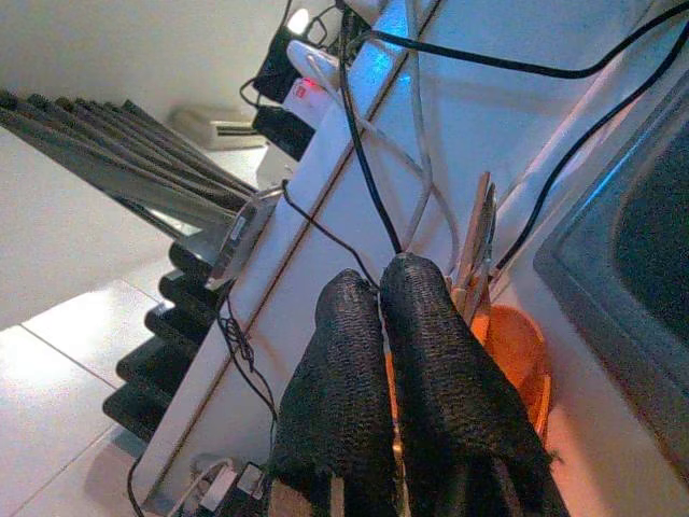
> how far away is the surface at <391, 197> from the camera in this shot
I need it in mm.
The surface at <391, 197> sits about 451 millimeters away.
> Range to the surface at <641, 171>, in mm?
Roughly 309 millimeters from the viewpoint.
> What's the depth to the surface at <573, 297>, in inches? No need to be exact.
Approximately 11 inches.
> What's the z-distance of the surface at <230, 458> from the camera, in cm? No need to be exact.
Roughly 62 centimeters.
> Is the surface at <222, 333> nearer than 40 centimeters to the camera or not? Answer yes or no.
No
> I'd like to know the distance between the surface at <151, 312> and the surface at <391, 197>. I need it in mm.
About 410 millimeters.
